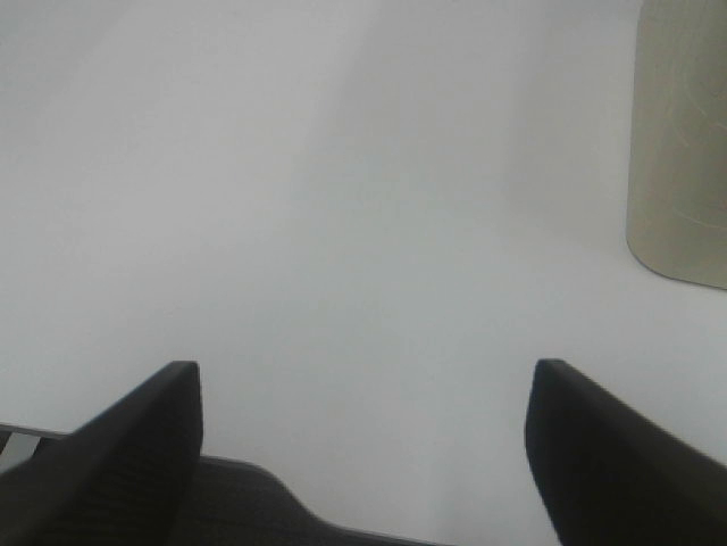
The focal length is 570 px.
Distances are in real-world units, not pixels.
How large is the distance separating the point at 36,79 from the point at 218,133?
7.13 inches

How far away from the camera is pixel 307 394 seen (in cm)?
34.3

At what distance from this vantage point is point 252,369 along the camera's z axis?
35.3 centimetres

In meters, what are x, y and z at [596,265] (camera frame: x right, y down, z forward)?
(0.159, 0.008, 0.390)

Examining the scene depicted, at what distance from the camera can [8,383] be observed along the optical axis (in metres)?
0.35

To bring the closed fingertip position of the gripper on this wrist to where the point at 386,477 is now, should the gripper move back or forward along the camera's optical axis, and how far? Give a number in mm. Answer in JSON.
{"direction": "forward", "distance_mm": 197}

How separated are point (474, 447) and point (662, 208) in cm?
18.2

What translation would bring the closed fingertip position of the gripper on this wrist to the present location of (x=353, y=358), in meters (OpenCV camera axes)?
(-0.006, 0.035, 0.235)

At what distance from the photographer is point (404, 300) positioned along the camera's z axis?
1.237ft

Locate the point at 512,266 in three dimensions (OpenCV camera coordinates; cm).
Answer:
(10.2, 0.9, 39.0)

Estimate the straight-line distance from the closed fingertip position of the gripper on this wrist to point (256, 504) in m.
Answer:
0.22

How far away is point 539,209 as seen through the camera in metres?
0.42

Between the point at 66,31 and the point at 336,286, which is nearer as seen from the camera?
the point at 336,286

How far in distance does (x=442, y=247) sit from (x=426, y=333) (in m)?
0.07

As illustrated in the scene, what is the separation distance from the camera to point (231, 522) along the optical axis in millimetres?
306

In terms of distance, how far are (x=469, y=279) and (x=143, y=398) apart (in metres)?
0.31

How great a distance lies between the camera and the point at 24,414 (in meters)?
0.34

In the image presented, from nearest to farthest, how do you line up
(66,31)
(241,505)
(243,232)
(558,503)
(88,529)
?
1. (88,529)
2. (558,503)
3. (241,505)
4. (243,232)
5. (66,31)

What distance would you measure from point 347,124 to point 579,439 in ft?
1.30

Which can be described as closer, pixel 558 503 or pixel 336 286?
pixel 558 503

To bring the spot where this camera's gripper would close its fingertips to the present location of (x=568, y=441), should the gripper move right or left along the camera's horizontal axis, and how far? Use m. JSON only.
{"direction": "right", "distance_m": 0.036}

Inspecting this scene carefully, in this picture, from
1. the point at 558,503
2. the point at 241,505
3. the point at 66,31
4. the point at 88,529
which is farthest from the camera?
the point at 66,31

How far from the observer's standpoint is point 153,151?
45.2 centimetres

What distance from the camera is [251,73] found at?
50.1 cm

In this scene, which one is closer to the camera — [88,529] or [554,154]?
[88,529]

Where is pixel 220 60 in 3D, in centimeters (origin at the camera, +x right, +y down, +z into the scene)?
(-12.7, -17.2, 51.0)

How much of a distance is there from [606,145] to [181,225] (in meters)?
0.33
